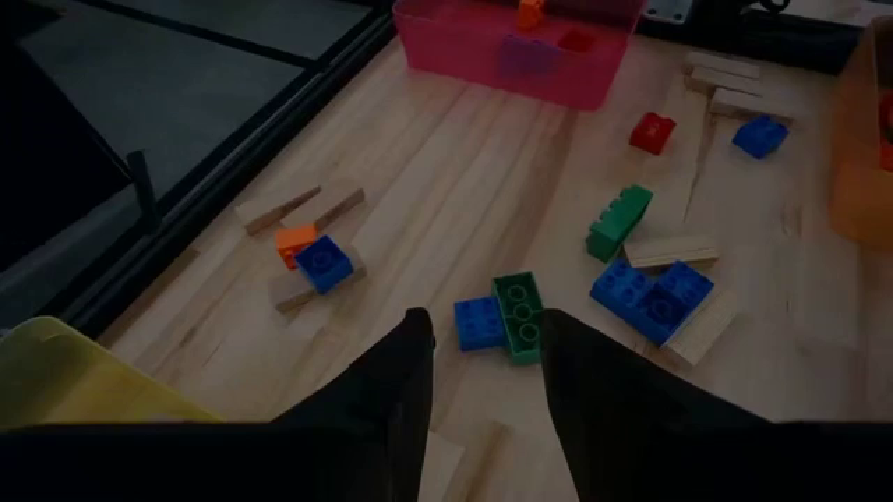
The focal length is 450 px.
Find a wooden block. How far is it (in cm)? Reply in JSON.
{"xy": [258, 211], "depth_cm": 40.3}
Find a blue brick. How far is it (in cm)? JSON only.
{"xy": [324, 262], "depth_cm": 34.5}
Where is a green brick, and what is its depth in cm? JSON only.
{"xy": [516, 293], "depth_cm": 33.9}
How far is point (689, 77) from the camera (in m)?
0.49
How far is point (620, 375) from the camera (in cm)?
7.1
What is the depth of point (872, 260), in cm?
36.5
